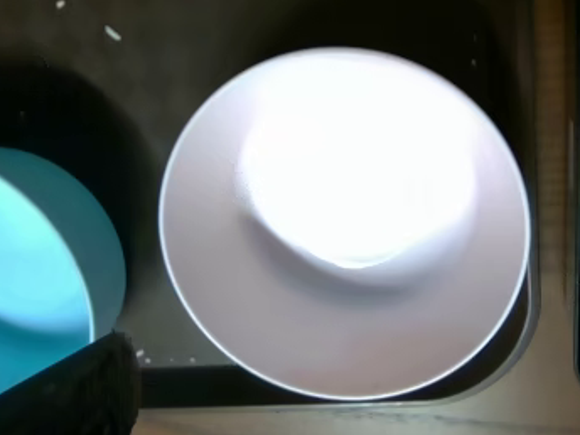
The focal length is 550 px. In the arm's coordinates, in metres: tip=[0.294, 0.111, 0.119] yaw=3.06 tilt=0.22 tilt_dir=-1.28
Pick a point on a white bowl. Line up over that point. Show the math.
White bowl: pixel (344, 211)
Spot straight below the gripper: (394, 200)
Offset right in the image ≈ -0.021 m
Offset up in the image ≈ -0.006 m
Image right, in the arm's axes = (cos(yaw), sin(yaw)) = (cos(3.06), sin(3.06)) = (-0.997, 0.082)
Image up, in the arm's axes = (-sin(yaw), cos(yaw)) = (-0.082, -0.997)
Move = offset right × image right + offset up × image up = -0.021 × (-0.997, 0.082) + (-0.006) × (-0.082, -0.997) = (0.021, 0.004) m
Goal = tip + move = (0.294, 0.111) + (0.021, 0.004) = (0.315, 0.115) m
Distance to move = √(0.021² + 0.004²) = 0.021 m
Already lined up (within 0.02 m)? 0.021 ≥ 0.02, so no
